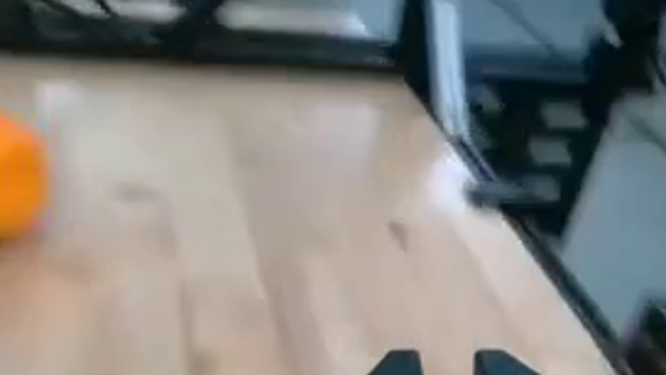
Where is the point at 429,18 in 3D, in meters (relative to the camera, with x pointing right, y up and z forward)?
(0.089, 0.153, 0.729)

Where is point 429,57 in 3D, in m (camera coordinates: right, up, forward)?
(0.089, 0.117, 0.728)

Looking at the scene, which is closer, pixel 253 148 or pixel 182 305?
pixel 182 305

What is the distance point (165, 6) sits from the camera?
0.79 meters

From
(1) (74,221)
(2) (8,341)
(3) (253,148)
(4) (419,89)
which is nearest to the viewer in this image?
(2) (8,341)

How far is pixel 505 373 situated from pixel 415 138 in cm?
57.7

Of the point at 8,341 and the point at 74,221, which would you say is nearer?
the point at 8,341

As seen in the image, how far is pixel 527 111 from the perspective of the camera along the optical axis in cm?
81.5

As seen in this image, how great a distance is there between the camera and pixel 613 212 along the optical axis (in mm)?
2522

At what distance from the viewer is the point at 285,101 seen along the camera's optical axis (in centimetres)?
68.8

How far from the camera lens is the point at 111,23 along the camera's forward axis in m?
0.72

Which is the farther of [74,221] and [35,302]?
[74,221]

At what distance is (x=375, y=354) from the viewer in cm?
41.8

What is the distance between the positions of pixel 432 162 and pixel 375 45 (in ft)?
0.68

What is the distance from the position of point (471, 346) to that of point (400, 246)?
3.92 inches

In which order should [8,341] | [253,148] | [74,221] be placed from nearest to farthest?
[8,341]
[74,221]
[253,148]

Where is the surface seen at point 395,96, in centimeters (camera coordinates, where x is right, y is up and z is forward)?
(5.9, 8.3, 74.2)

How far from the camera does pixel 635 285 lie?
2158 mm

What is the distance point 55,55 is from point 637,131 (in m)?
2.89

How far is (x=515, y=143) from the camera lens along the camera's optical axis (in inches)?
32.59

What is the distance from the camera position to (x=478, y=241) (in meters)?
0.54

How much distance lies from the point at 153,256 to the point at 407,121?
0.30 metres

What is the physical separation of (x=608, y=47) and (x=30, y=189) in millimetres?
620
